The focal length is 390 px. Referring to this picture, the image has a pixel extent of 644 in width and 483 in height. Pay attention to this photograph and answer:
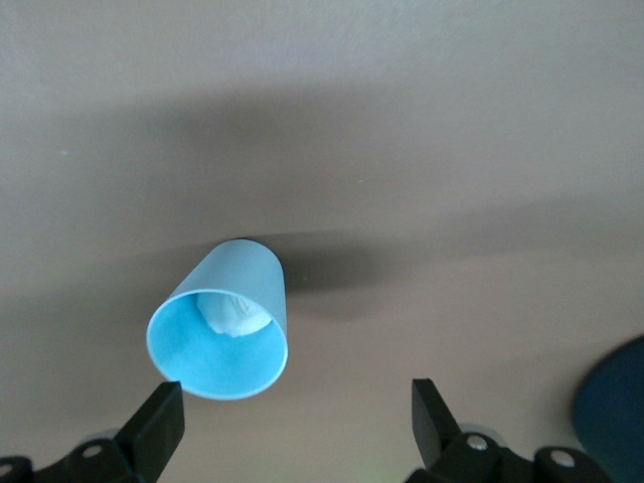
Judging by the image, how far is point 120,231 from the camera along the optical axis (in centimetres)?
27.0

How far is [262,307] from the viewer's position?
19.7 centimetres

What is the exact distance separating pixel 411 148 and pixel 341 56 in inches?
2.68

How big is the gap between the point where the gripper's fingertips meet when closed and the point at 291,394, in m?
0.19

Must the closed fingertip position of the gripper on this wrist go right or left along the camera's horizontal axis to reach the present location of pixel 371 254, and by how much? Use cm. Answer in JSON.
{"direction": "right", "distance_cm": 4.4}

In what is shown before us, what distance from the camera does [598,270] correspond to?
279 mm

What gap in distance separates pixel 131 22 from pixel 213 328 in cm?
19.1

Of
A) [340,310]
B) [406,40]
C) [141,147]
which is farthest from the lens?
[340,310]

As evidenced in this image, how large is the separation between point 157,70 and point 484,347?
303mm

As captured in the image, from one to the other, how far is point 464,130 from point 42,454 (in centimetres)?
46.9

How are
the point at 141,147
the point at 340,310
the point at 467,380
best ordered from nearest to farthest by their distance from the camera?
the point at 141,147 < the point at 340,310 < the point at 467,380

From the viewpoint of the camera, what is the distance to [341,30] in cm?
21.5

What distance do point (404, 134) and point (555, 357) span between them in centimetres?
22.6

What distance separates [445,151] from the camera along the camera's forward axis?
243 millimetres

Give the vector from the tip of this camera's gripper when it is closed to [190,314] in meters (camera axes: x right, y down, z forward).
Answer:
(-0.078, -0.012, 0.094)

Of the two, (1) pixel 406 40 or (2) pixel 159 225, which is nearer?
(1) pixel 406 40

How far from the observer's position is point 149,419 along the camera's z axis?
0.12 m

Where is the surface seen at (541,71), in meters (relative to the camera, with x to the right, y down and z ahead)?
(0.126, -0.099, 0.223)

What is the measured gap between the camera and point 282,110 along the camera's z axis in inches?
9.20

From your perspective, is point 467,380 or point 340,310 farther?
point 467,380

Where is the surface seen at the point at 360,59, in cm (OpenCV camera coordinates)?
(2.1, -10.5, 22.1)

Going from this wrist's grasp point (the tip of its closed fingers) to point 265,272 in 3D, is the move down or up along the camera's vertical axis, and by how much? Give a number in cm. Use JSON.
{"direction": "up", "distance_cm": 4.2}

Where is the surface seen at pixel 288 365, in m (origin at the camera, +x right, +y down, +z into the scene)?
(-0.030, 0.101, 0.321)

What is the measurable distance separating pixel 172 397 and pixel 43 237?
8.03 inches

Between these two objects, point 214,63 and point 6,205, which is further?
point 6,205

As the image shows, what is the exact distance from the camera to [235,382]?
229 mm

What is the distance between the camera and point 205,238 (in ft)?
0.89
